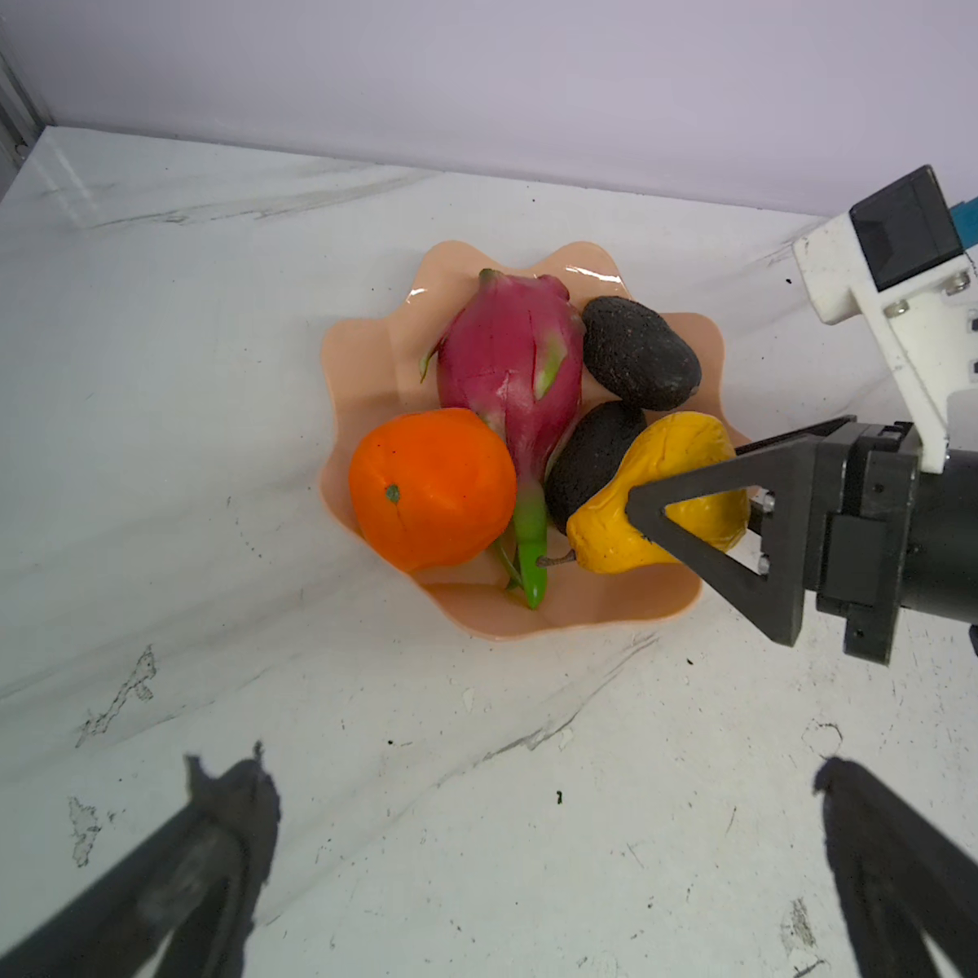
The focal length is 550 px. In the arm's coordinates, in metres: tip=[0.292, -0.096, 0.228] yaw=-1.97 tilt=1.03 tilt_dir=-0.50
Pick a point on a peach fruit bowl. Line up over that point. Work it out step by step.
Peach fruit bowl: at (503, 621)
Going straight down, the gripper lands at: (491, 827)
Gap right in the image ≈ -0.002 m
Gap up in the image ≈ 0.079 m
Image right, in the arm's axes = (cos(yaw), sin(yaw)) = (cos(-1.97), sin(-1.97)) = (-0.389, -0.921)
Image up, in the arm's axes = (-sin(yaw), cos(yaw)) = (0.921, -0.389)
Move = gap right × image right + gap up × image up = -0.002 × (-0.389, -0.921) + 0.079 × (0.921, -0.389) = (0.074, -0.029) m
Goal = tip + move = (0.292, -0.096) + (0.074, -0.029) = (0.366, -0.125) m
Distance to move = √(0.074² + (-0.029)²) = 0.079 m
Already lined up (within 0.02 m)? 0.079 ≥ 0.02, so no
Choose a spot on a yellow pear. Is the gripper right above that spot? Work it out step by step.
Yellow pear: at (610, 530)
Going straight down, the gripper lands at: (491, 827)
Gap right in the image ≈ 0.039 m
Gap up in the image ≈ 0.100 m
Image right, in the arm's axes = (cos(yaw), sin(yaw)) = (cos(-1.97), sin(-1.97)) = (-0.389, -0.921)
Image up, in the arm's axes = (-sin(yaw), cos(yaw)) = (0.921, -0.389)
Move = gap right × image right + gap up × image up = 0.039 × (-0.389, -0.921) + 0.100 × (0.921, -0.389) = (0.077, -0.075) m
Goal = tip + move = (0.292, -0.096) + (0.077, -0.075) = (0.369, -0.171) m
Distance to move = √(0.077² + (-0.075)²) = 0.107 m
Lined up (within 0.02 m)? 0.107 ≥ 0.02, so no
